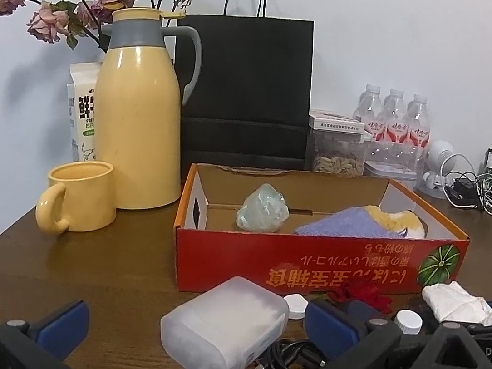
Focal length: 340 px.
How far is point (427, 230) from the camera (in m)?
0.376
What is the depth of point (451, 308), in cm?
25.0
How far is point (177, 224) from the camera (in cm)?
31.0
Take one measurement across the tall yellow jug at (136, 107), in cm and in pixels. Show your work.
True size ≈ 13.3 cm
Endpoints: (94, 103), (180, 113)
Apparent size = √((180 - 94)² + (113 - 103)²) = 87 px
